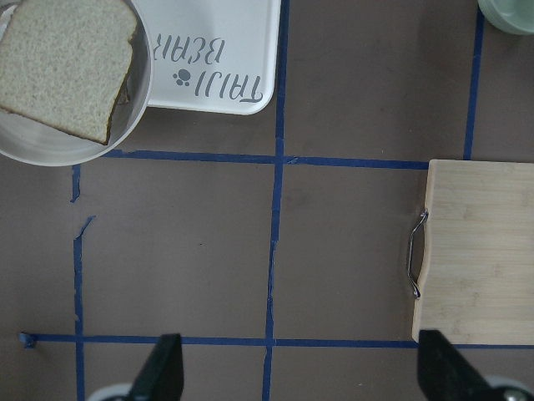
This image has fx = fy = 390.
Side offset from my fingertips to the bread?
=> 7.6 inches to the left
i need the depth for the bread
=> Approximately 13.6 inches
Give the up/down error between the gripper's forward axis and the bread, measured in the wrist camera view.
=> 6.7 inches up
